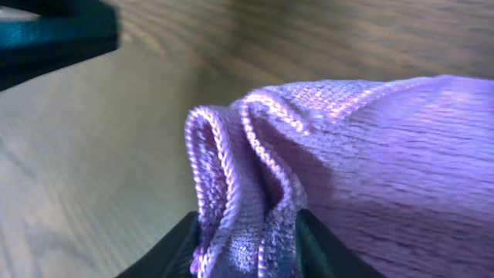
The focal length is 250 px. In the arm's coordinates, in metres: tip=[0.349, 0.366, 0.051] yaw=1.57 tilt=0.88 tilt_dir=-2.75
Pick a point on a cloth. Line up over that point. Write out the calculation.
Cloth: at (370, 155)
Spot straight below the gripper: (251, 230)
Gap right in the picture ≈ 0.049 m
Gap up in the picture ≈ 0.035 m
Picture right, in the arm's axes = (cos(yaw), sin(yaw)) = (cos(1.57), sin(1.57)) = (0.001, 1.000)
Picture up, in the arm's axes = (-sin(yaw), cos(yaw)) = (-1.000, 0.001)
Move = gap right · picture right + gap up · picture up = 0.049 · (0.001, 1.000) + 0.035 · (-1.000, 0.001) = (-0.035, 0.049) m
Goal = tip + move = (0.349, 0.366) + (-0.035, 0.049) = (0.314, 0.415) m
Distance to move = √((-0.035)² + 0.049²) = 0.060 m
Lined up to begin with (within 0.02 m)? 0.060 ≥ 0.02, so no
